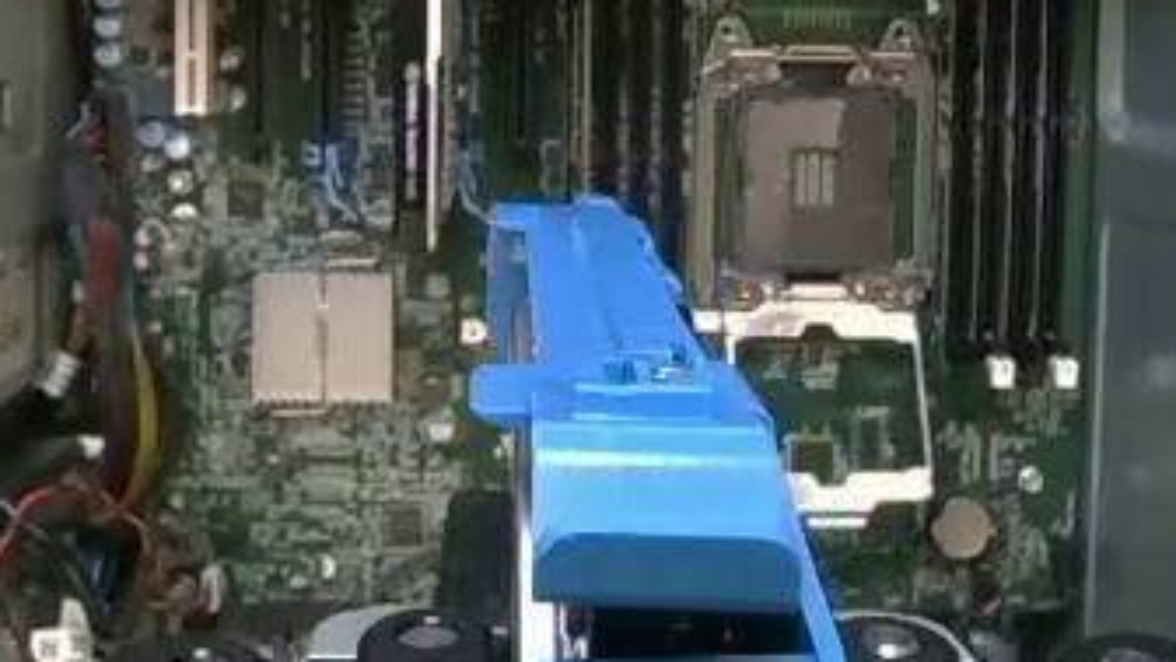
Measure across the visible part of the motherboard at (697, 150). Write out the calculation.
Actual size ≈ 30.9 cm
Opposite edges: (126, 165), (1082, 141)
Apparent size = sqrt((1082 - 126)^2 + (165 - 141)^2) = 956 px
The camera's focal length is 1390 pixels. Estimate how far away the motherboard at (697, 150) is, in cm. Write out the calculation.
Distance from the camera = focal length * actual size / apparent size = 1390 * 30.9 / 956 = 44.9 cm
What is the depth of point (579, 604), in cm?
10.4
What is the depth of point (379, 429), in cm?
45.2
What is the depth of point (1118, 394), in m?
0.437
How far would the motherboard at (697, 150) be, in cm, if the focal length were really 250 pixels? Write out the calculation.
Distance from the camera = focal length * actual size / apparent size = 250 * 30.9 / 956 = 8.1 cm
